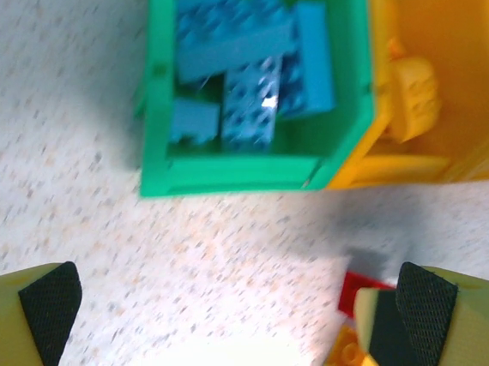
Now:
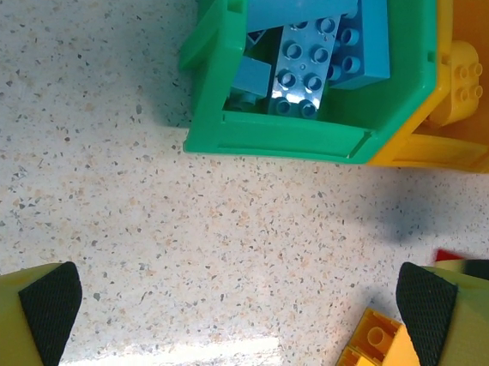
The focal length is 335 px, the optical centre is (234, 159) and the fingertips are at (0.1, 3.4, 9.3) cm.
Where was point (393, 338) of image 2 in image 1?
[363, 356]
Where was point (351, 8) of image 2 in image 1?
[287, 48]
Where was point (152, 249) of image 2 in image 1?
[120, 288]
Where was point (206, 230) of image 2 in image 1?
[173, 265]
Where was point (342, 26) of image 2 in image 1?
[286, 61]
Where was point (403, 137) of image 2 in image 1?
[356, 162]
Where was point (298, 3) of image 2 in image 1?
[234, 49]
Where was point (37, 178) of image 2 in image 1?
[3, 233]
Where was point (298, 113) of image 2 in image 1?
[250, 148]
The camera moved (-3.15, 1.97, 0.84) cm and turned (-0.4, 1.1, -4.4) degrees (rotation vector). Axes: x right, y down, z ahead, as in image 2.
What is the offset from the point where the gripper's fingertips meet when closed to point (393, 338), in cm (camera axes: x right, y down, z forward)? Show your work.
Match in image 1: (363, 356)
Lens distortion: small
Without the rotation = (363, 356) rotated by (0.4, -1.1, 4.4) degrees = (340, 361)
Shift in x = 340 - 393 = -53 px
Pixels from centre = 340 - 234 = 106 px
Depth = (focal length * move right - pixels from centre * move ahead) / shift = (335 * (-3.15) - 106 * 0.84) / (-53) = (-1055.25 - 89.04) / (-53) = -1144.29 / (-53) = 21.6 cm
Right of the camera ~ 10.4 cm
Down from the camera ~ 11.7 cm
From the fingertips = (right, down, depth) - fingertips = (10.4, 11.7, 21.6) - (0.1, 3.4, 9.3) = (10.3, 8.3, 12.3) cm
If I closed now, would that point be between the fingertips? no
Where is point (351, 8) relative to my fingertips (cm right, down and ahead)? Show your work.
Match in image 1: (287, 48)
Lens distortion: small
Without the rotation = (287, 48) rotated by (0.4, -1.1, 4.4) degrees = (289, 50)
Shift in x = 289 - 351 = -62 px
Pixels from centre = 289 - 234 = 55 px
Depth = (focal length * move right - pixels from centre * move ahead) / shift = (335 * (-3.15) - 55 * 0.84) / (-62) = (-1055.25 - 46.2) / (-62) = -1101.45 / (-62) = 17.8 cm
Right of the camera = (x - centre x) * depth / focal length = (351 - 234) * 17.8 / 335 = 6.2 cm
Down from the camera = (y - centre y) * depth / focal length = (8 - 159) * 17.8 / 335 = -8.0 cm
From the fingertips = (right, down, depth) - fingertips = (6.2, -8.0, 17.8) - (0.1, 3.4, 9.3) = (6.1, -11.4, 8.5) cm
If I closed now, would that point be between the fingertips? no
